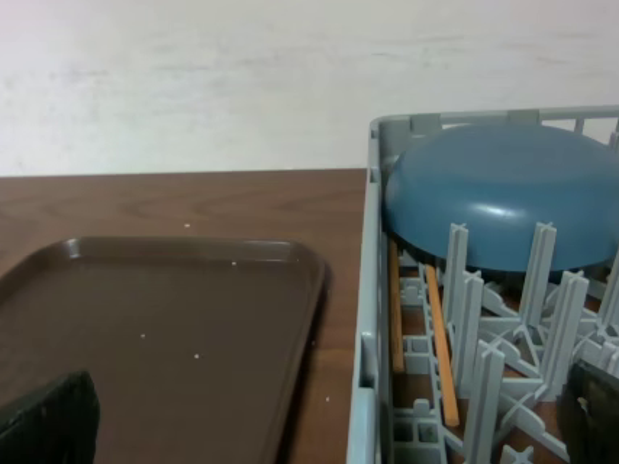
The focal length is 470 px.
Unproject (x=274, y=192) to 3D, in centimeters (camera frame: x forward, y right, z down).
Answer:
(56.6, -4.1, -4.8)

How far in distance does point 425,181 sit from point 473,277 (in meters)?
0.122

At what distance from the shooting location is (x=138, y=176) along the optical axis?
0.652 metres

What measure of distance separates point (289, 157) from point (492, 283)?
0.333m

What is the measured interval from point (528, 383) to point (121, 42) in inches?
22.22

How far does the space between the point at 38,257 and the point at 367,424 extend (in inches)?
16.34

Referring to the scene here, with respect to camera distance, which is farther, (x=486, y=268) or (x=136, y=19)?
(x=136, y=19)

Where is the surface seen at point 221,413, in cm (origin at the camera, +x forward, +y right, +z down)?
(29.4, -5.5, 11.4)

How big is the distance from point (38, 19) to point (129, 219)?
0.909 ft

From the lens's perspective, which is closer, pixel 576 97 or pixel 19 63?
pixel 576 97

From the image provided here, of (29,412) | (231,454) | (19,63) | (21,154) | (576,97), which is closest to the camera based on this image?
(29,412)

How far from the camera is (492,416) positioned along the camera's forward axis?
8.62 inches

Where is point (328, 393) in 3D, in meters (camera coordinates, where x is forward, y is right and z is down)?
(0.302, 0.012, 0.104)

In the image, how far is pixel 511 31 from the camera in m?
0.495

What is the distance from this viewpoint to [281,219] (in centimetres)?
50.7

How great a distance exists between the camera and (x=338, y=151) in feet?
1.945

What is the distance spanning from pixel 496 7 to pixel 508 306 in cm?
32.5

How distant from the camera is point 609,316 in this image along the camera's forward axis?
0.308 m

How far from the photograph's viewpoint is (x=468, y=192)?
323mm

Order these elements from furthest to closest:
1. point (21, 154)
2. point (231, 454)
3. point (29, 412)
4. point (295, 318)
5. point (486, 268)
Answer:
1. point (21, 154)
2. point (295, 318)
3. point (486, 268)
4. point (231, 454)
5. point (29, 412)

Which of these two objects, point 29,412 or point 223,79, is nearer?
point 29,412

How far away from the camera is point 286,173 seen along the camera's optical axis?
0.610 m

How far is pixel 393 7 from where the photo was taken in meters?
0.503
